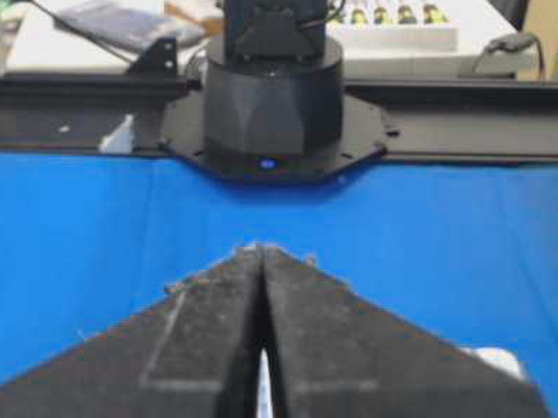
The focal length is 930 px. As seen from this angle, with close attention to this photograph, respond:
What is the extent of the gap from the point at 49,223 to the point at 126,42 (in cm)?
43.8

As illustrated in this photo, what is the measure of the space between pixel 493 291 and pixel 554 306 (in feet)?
0.139

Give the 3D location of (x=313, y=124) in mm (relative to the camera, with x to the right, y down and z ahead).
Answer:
(29, -72, 798)

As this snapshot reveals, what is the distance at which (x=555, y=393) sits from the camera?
0.565m

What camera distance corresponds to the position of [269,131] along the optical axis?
0.791m

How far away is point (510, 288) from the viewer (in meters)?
0.660

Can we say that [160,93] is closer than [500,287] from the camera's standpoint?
No

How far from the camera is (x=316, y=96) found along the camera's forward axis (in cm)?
78.5

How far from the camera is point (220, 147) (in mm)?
818

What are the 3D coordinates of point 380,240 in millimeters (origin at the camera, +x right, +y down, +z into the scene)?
(78, 24, 716)

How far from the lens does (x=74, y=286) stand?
658 millimetres

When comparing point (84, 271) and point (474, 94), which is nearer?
point (84, 271)

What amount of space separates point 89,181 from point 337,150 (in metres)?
0.217

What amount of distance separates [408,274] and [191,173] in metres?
0.229

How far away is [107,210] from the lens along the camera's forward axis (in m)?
0.750

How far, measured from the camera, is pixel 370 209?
0.759 m

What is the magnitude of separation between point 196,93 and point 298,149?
180 mm

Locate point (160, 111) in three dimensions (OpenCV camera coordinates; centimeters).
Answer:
(-11.8, -9.7, 92.7)

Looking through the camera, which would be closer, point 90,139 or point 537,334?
point 537,334

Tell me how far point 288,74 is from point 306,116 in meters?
0.043

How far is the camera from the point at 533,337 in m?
0.612
